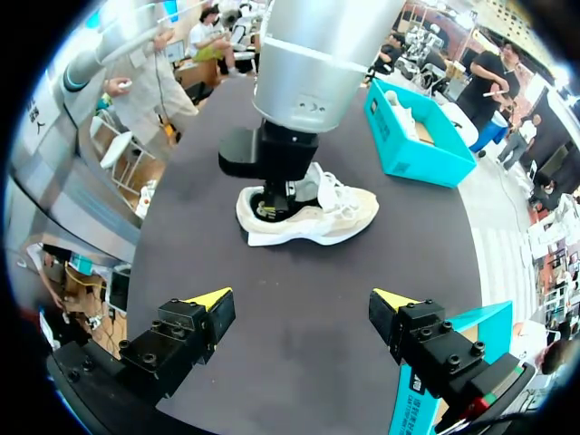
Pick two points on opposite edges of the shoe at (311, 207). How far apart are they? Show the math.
Real size ~ 24.5 cm
Edges: (246, 232), (361, 189)
Apparent size = sqrt((361 - 246)**2 + (232 - 189)**2) = 123 px
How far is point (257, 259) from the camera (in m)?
0.370
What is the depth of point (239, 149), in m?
0.207
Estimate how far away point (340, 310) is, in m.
0.341
